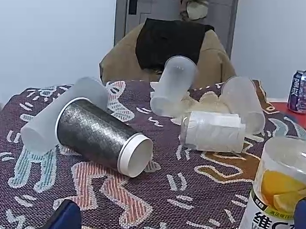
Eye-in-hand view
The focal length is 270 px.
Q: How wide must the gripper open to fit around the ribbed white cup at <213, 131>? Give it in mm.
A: 65 mm
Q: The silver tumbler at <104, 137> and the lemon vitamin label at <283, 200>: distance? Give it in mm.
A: 245 mm
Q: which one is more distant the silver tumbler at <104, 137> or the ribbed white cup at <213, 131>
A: the ribbed white cup
